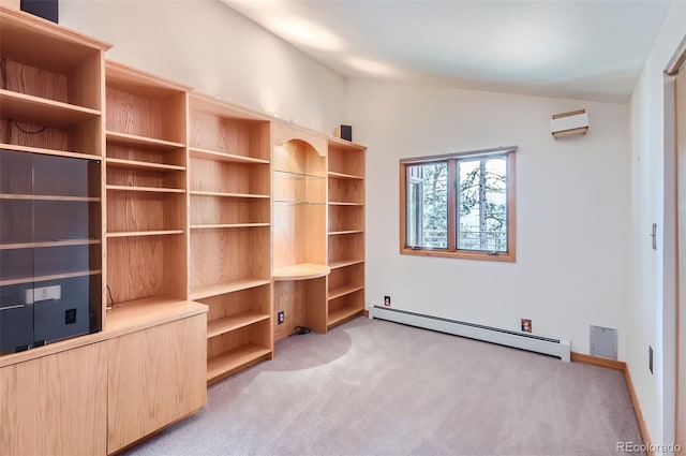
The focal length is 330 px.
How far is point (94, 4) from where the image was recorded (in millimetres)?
2172

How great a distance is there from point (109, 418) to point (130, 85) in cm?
201

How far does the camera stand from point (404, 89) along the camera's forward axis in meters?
4.05

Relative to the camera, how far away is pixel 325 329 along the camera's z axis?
3.74 m

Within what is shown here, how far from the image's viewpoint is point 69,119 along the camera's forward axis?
1.87m

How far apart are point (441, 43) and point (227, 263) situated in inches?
98.6

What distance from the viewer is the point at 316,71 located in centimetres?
405

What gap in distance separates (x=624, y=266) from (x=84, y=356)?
3.95 meters

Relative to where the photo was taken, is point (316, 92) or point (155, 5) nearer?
point (155, 5)

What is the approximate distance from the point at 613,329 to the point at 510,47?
254 cm

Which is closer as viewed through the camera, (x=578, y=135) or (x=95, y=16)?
(x=95, y=16)

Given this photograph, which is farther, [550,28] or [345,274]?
[345,274]

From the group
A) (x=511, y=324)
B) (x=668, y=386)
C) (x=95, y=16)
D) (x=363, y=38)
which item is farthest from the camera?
(x=511, y=324)

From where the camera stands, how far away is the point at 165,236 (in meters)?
2.54

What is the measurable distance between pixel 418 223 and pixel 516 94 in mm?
1719

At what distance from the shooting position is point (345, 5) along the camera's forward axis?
224 centimetres

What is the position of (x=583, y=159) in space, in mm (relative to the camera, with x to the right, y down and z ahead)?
(2177, -621, 2992)

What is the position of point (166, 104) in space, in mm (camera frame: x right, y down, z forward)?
(-1327, -928, 2490)

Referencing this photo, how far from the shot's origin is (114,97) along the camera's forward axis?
2.26m

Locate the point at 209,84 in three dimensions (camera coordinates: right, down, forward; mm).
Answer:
(-1168, -1258, 2896)

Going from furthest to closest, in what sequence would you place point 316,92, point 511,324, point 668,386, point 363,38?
point 316,92
point 511,324
point 363,38
point 668,386

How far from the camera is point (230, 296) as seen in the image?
308 cm

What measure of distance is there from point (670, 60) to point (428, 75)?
6.59 ft
